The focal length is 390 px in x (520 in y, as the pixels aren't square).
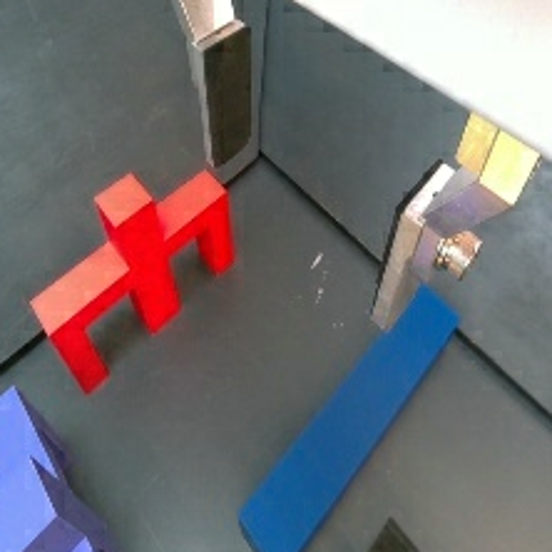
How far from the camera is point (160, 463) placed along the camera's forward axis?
283 millimetres

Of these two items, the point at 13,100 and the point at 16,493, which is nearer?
the point at 16,493

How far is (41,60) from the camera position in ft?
1.068

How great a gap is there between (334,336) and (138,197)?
17.9 centimetres

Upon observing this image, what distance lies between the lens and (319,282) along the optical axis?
364 mm

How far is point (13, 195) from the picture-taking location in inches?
12.49

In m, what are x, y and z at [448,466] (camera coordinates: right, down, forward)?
(0.128, 0.106, 0.283)

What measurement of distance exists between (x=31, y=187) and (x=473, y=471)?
38.9cm

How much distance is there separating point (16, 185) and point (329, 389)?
0.934ft

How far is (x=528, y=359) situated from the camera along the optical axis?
30.3 centimetres

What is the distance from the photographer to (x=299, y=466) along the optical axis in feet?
0.811

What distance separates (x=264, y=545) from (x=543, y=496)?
204 millimetres

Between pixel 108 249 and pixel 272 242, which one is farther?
pixel 272 242

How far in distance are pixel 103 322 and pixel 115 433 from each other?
83 millimetres

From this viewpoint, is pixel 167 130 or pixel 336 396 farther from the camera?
pixel 167 130

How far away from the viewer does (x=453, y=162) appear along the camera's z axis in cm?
32.7

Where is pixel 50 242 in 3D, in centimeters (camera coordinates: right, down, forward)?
(-19.4, -2.2, 33.4)

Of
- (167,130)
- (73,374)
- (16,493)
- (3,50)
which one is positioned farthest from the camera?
(167,130)

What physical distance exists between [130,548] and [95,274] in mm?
144

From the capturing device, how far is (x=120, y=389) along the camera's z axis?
312 millimetres

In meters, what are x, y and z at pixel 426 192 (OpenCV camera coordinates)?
(0.045, -0.019, 0.117)

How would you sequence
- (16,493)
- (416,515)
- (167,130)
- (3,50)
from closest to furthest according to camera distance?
(16,493) < (416,515) < (3,50) < (167,130)

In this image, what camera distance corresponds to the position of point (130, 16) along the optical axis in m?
0.364
